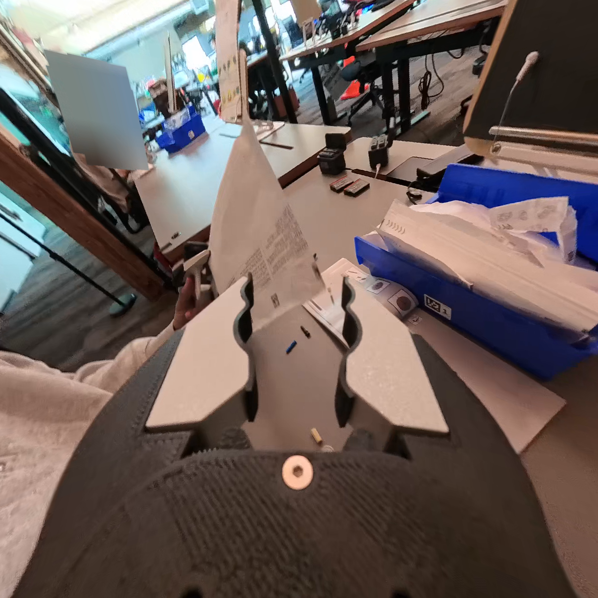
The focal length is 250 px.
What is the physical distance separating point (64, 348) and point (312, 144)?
8.209 ft

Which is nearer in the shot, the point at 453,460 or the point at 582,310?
the point at 453,460

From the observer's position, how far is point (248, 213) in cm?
20.4

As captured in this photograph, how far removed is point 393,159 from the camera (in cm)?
68.9

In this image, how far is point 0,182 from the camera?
469.8 cm

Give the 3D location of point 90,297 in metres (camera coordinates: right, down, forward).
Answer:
(-2.069, -0.017, 2.489)

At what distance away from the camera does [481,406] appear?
6.7cm

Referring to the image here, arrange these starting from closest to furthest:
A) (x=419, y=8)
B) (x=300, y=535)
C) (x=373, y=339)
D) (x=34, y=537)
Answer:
(x=300, y=535), (x=373, y=339), (x=34, y=537), (x=419, y=8)

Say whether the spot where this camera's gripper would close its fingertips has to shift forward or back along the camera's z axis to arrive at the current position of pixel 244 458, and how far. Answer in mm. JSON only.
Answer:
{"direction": "back", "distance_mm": 101}

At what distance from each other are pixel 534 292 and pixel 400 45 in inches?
90.48

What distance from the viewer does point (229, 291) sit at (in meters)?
0.116

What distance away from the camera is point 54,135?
12.797 ft

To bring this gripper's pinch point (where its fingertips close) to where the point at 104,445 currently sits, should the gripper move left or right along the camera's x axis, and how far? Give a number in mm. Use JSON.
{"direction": "left", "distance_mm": 45}

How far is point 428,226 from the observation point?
0.955 ft

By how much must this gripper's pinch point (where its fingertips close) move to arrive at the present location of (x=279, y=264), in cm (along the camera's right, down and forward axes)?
(-1.5, -1.1, 3.7)

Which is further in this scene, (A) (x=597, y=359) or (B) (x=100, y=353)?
(B) (x=100, y=353)

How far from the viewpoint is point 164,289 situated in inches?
78.78

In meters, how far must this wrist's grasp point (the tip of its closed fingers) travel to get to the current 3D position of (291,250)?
0.031

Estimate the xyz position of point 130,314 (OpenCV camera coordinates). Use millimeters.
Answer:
(-1354, 121, 2014)

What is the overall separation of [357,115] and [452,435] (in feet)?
12.275

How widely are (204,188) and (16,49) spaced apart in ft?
19.096

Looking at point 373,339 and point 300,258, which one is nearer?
point 373,339

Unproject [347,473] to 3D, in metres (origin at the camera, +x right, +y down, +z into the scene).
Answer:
(0.010, 0.035, 0.050)

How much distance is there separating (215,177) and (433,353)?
116.6 centimetres

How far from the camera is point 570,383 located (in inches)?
10.57

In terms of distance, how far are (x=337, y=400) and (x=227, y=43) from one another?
146.4 cm

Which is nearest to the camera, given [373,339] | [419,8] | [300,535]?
[300,535]
